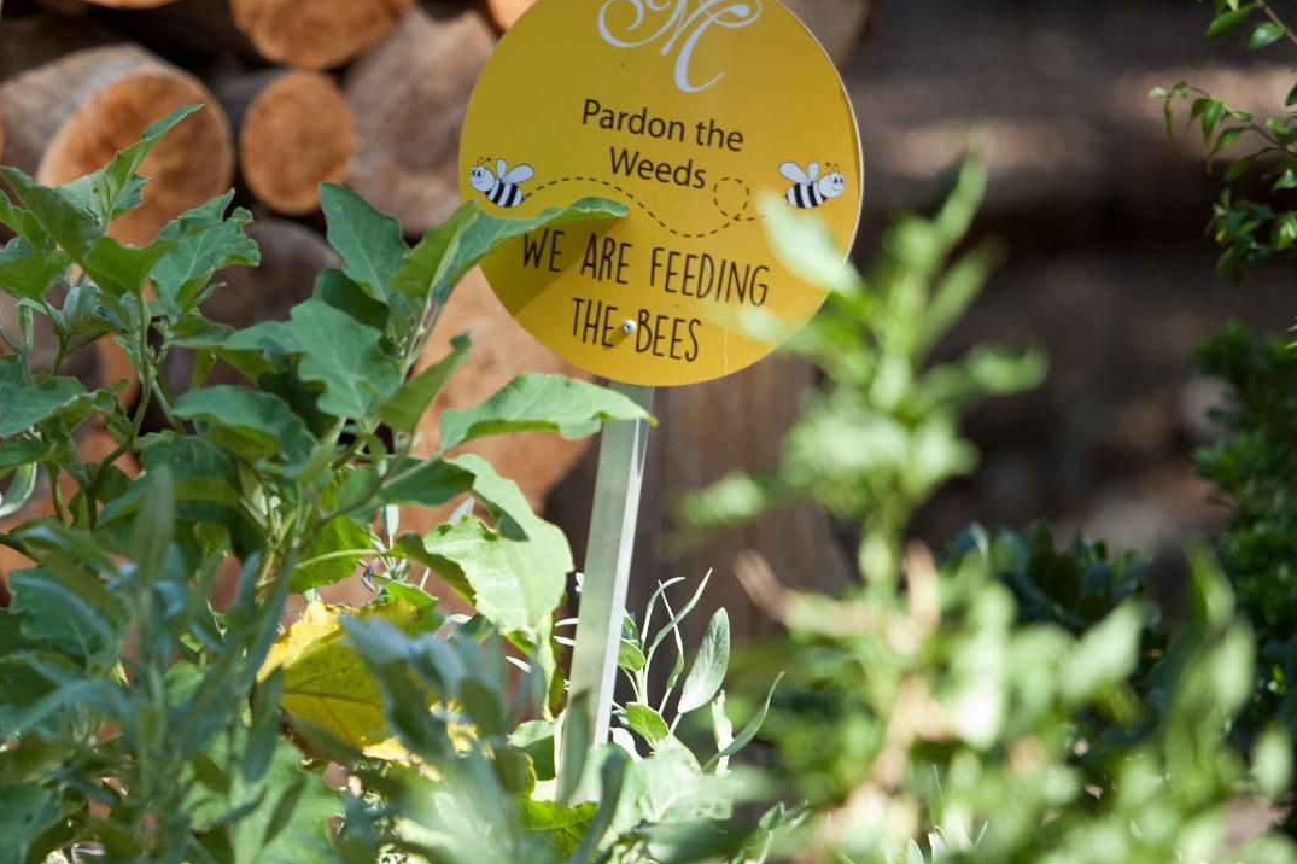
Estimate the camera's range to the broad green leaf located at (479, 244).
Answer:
The broad green leaf located at (479, 244) lies at roughly 127 centimeters from the camera.
